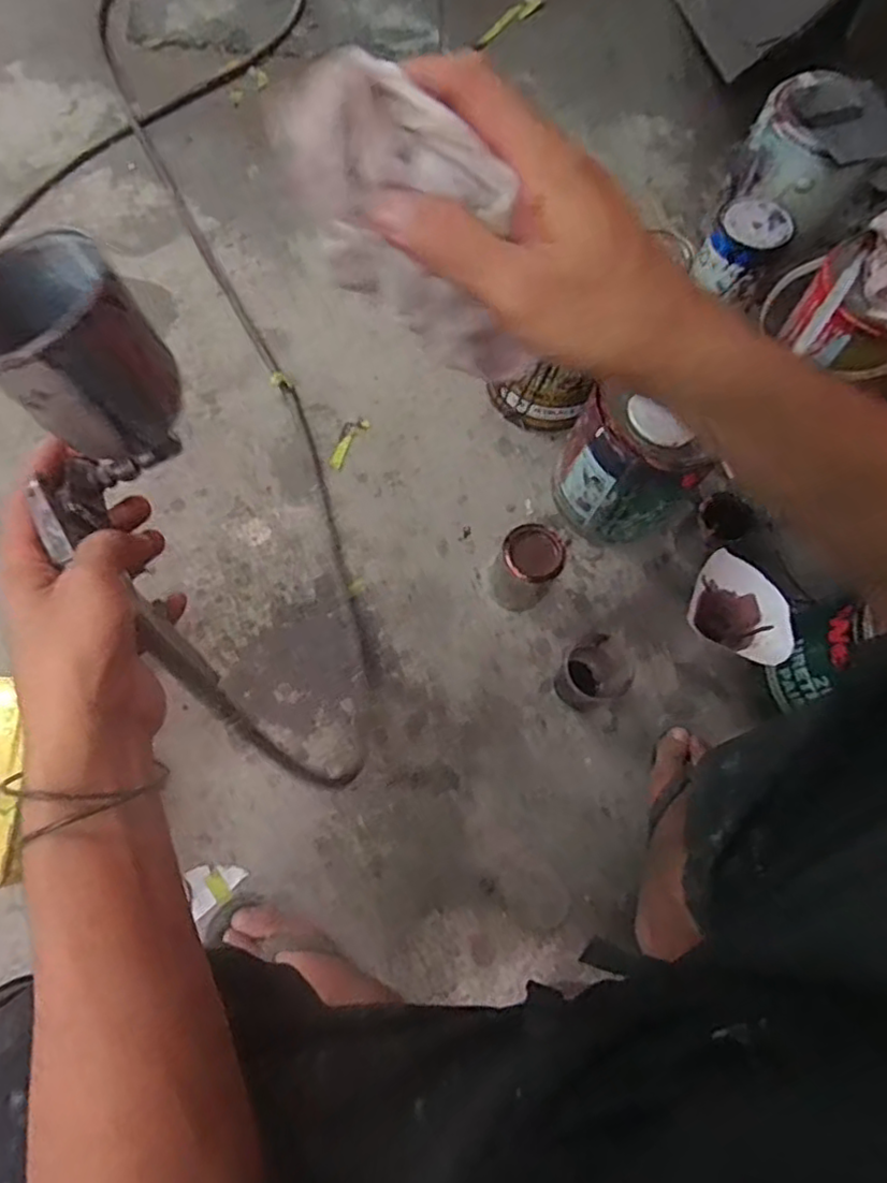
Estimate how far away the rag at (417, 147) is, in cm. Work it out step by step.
Edges: (276, 103), (536, 363)
Physical size ≈ 15.0 cm
Size in pixels = √((536 − 276)² + (363 − 103)²) = 368 px
Focal length ≈ 690 px
Depth = focal length × physical size / size in pixels = 690 × 15.0 / 368 = 28.1 cm
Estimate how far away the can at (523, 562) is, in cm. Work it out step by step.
Edges: (547, 525), (508, 610)
Physical size ≈ 11.3 cm
Size in pixels = √((547 − 508)² + (610 − 525)²) = 94 px
Depth = focal length × physical size / size in pixels = 690 × 11.3 / 94 = 82.9 cm
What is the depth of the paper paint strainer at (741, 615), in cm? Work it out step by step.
Edges: (694, 581), (796, 641)
Physical size ≈ 13.2 cm
Size in pixels = √((796 − 694)² + (641 − 581)²) = 118 px
Depth = focal length × physical size / size in pixels = 690 × 13.2 / 118 = 77.2 cm
